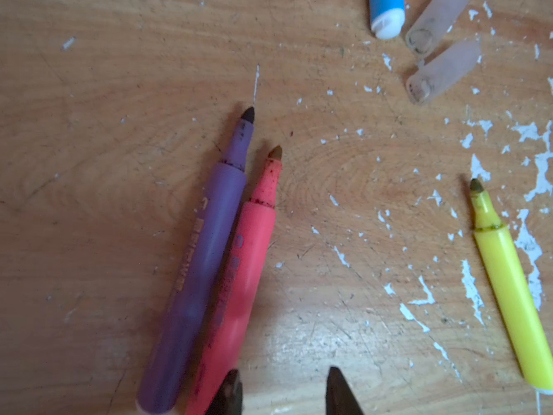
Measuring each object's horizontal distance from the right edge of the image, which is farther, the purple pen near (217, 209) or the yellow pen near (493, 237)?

the purple pen

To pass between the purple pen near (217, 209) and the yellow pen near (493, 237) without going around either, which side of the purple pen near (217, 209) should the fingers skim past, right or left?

right

